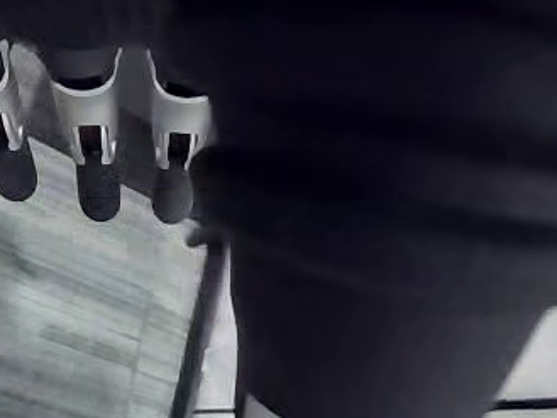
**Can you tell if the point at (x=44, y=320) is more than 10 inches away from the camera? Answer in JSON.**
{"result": true}

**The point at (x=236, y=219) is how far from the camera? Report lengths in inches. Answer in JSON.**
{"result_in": 2.3}

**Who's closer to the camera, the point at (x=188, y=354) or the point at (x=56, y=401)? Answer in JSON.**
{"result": "point at (x=56, y=401)"}

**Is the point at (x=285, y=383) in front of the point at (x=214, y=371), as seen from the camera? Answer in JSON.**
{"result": true}

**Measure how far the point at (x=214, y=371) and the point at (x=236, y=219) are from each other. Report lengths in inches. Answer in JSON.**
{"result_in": 24.5}

